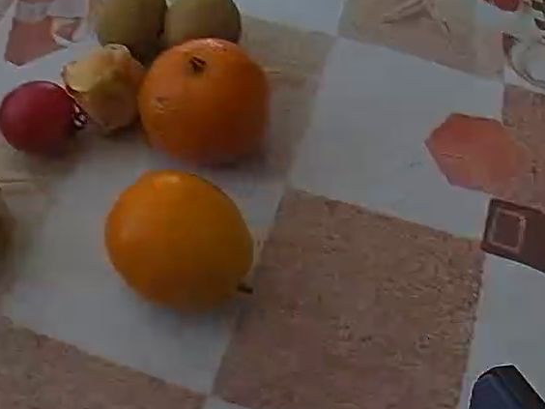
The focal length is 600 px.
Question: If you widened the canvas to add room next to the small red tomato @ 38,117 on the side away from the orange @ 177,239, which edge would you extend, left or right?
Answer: left

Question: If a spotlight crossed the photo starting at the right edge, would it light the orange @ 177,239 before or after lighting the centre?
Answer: after

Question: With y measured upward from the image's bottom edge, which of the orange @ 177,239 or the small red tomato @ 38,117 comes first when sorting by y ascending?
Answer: the orange

